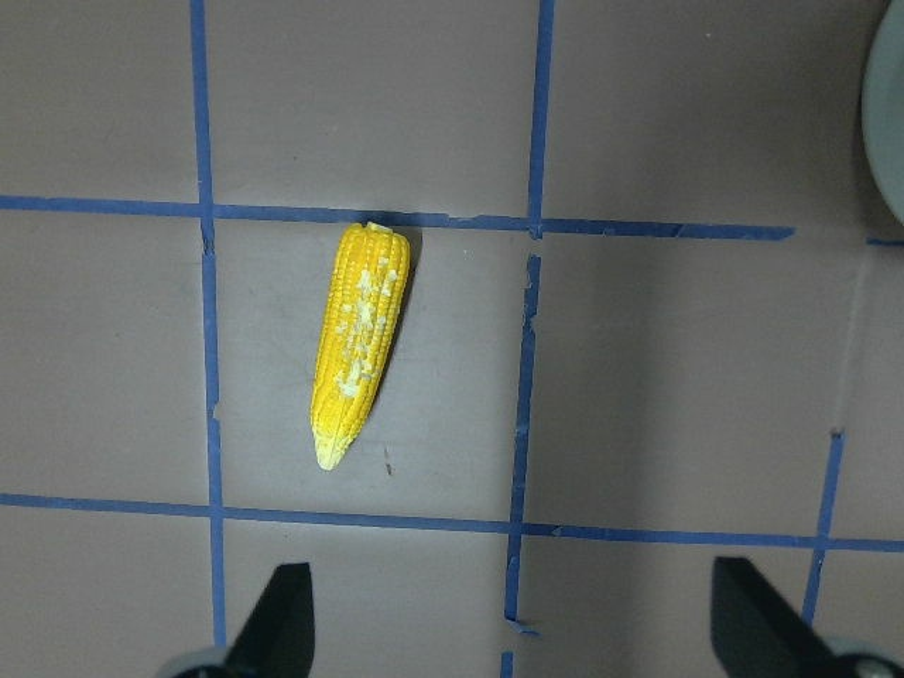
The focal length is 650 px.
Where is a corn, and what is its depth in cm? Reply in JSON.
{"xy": [372, 257], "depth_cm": 43.8}
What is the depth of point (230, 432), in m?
0.515
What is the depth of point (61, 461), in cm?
52.4
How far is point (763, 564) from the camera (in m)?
0.522
